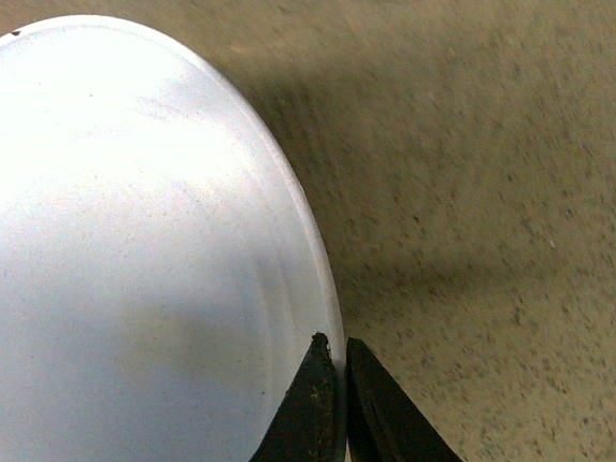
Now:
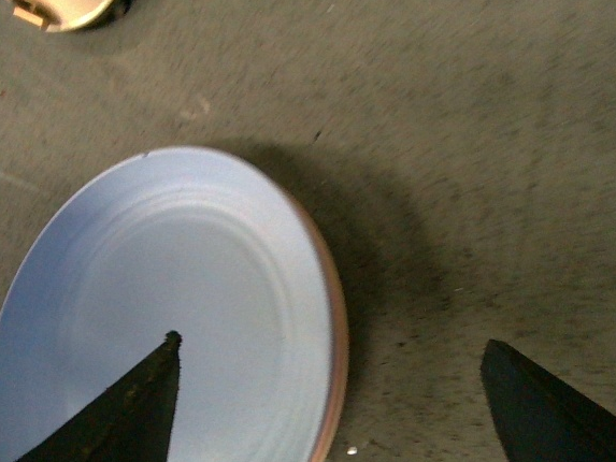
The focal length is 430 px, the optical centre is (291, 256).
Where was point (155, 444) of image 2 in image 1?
on the gripper
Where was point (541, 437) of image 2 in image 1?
on the gripper
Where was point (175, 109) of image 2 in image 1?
out of view
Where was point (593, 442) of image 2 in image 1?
on the gripper
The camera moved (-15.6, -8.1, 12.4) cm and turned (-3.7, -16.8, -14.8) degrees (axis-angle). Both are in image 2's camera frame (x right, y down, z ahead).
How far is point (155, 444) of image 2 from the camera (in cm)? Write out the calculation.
Same point in image 1: it moves with the camera, so can't triangulate
Estimated depth ≈ 8.6 cm
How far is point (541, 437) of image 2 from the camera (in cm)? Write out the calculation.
Same point in image 1: it moves with the camera, so can't triangulate
Estimated depth ≈ 7.9 cm
